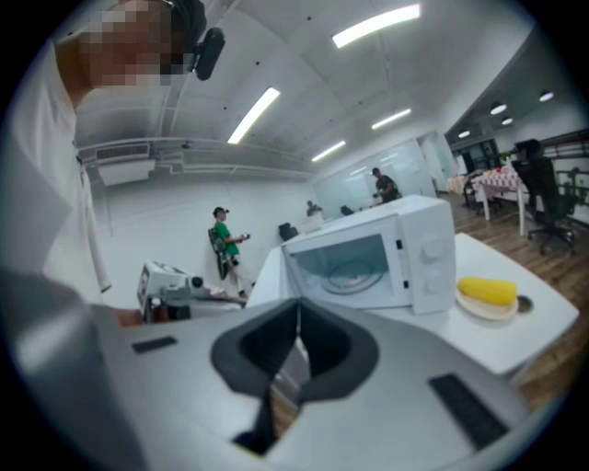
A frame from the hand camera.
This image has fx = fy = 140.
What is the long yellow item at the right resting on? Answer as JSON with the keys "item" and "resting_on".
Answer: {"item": "long yellow item", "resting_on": "plate"}
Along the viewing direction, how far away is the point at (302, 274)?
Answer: 0.49 m
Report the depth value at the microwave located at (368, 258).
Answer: 0.53 m
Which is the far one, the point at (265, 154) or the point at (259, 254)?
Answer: the point at (265, 154)
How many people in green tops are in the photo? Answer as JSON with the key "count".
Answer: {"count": 1}
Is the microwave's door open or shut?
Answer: The microwave's door is shut.
